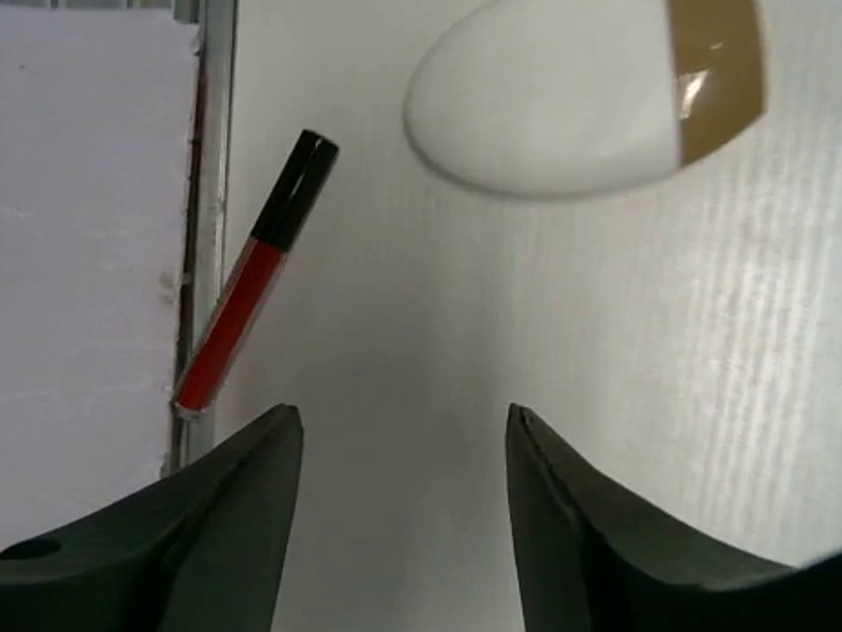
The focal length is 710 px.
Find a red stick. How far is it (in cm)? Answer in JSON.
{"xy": [254, 293], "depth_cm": 23.2}
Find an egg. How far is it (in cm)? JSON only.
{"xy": [587, 79], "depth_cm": 19.3}
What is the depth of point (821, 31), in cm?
20.1
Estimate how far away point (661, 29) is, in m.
0.188
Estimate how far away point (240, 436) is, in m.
0.124
